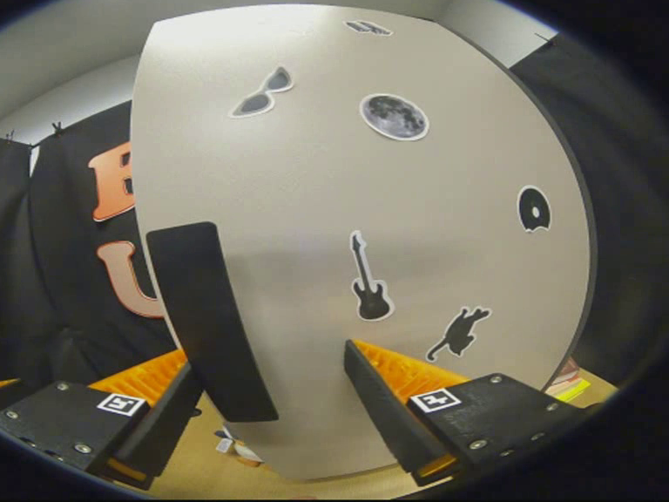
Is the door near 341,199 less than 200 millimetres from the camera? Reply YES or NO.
YES
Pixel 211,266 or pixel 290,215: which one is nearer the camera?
Pixel 211,266 is closer.
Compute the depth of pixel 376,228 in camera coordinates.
169 millimetres or so.
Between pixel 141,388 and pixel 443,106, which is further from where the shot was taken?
Pixel 443,106, by depth.
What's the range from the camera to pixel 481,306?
Around 186 millimetres.
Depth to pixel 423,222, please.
Looks like 176 millimetres.
